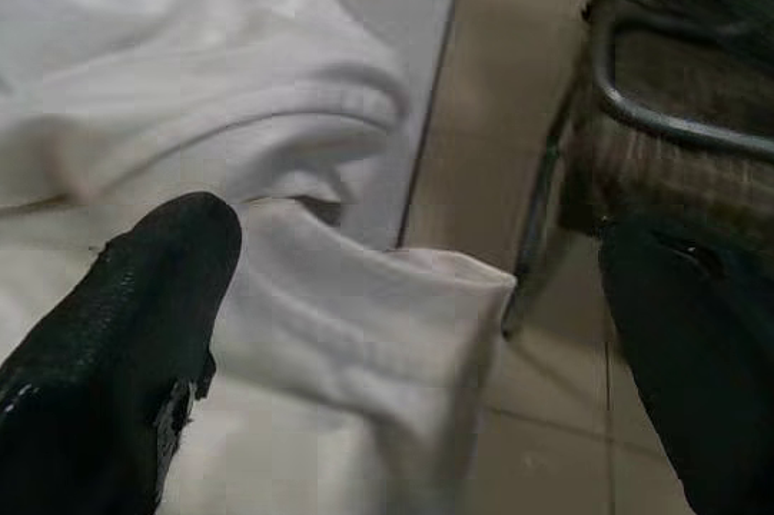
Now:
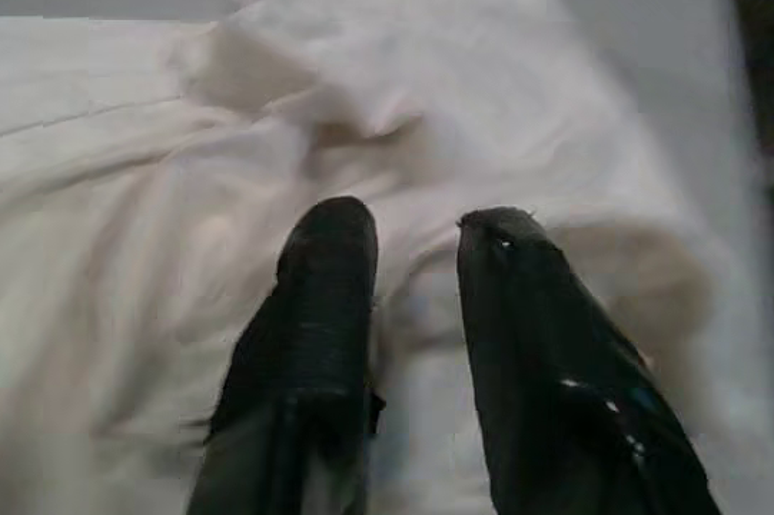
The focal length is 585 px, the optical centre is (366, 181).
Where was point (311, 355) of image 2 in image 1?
on the gripper
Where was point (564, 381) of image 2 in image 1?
on the gripper
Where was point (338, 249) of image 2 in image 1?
on the gripper
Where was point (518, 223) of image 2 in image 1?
on the gripper
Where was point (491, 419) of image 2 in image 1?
on the gripper
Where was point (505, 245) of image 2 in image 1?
on the gripper
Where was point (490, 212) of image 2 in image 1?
on the gripper
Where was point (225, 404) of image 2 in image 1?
on the gripper
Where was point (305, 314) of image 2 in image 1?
on the gripper
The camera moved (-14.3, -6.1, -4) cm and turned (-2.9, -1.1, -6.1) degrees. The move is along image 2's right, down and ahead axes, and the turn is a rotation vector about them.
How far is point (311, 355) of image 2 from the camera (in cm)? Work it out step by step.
Same point in image 1: it moves with the camera, so can't triangulate
Depth by eye ≈ 6.2 cm
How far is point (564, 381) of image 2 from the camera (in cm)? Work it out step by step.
Same point in image 1: it moves with the camera, so can't triangulate
Depth by eye ≈ 6.2 cm
